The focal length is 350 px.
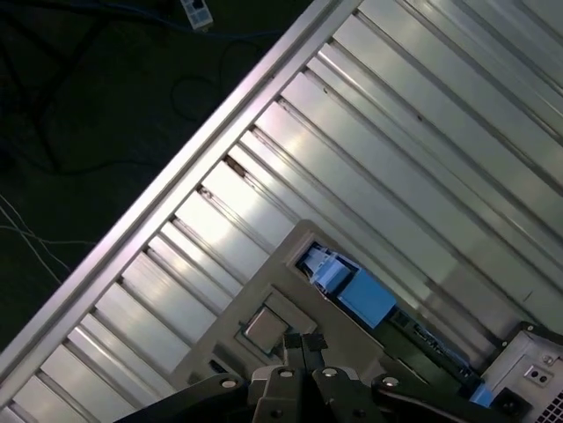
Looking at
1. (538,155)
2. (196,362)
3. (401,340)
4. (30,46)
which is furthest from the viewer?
(30,46)

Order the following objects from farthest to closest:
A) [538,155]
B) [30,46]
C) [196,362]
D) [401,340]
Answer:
[30,46], [538,155], [196,362], [401,340]

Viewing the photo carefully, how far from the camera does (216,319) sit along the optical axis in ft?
1.102

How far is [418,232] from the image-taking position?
0.349 metres

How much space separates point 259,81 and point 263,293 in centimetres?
20.9

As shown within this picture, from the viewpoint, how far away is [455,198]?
351 millimetres

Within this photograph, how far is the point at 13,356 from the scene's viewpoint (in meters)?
0.337

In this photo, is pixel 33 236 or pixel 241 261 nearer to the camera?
pixel 241 261

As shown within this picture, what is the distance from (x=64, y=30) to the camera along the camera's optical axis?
45.34 inches

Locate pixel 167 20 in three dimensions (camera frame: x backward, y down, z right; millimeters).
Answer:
(-1170, -658, -378)

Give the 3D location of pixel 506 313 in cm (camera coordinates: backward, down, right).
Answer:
(-34.7, 9.8, 22.8)

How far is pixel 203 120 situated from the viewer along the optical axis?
1.176 metres

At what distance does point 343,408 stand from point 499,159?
1.148 ft

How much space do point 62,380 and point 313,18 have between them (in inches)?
17.22

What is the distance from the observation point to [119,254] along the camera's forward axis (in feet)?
1.130

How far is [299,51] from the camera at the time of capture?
352 millimetres

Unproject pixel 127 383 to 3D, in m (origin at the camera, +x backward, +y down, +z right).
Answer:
(-0.340, 0.165, -0.149)

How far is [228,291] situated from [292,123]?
0.179 m

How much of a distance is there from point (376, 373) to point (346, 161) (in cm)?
20.7

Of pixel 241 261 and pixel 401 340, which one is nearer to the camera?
pixel 401 340

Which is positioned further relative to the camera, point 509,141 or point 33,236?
point 33,236

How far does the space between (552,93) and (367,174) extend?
210mm

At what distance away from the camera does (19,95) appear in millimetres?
1160
